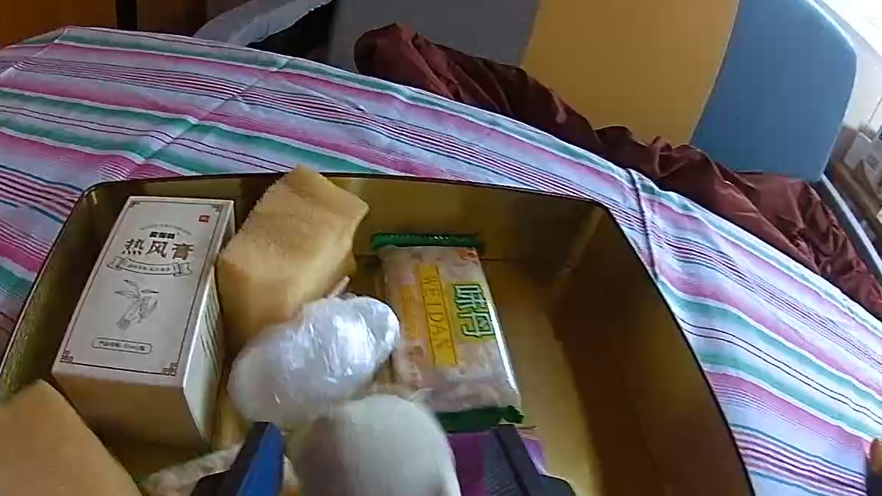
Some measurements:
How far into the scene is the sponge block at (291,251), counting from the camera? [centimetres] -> The estimated depth of the sponge block at (291,251) from the camera is 18.0 cm.
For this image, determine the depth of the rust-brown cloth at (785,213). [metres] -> The camera sees the rust-brown cloth at (785,213) at a depth of 0.471 m.
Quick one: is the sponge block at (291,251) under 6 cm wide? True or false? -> true
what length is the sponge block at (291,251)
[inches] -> In real life, the sponge block at (291,251) is about 3.1 in long.
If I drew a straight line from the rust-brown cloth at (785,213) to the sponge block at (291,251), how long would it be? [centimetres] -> From the rust-brown cloth at (785,213) to the sponge block at (291,251) it is 66.4 cm.
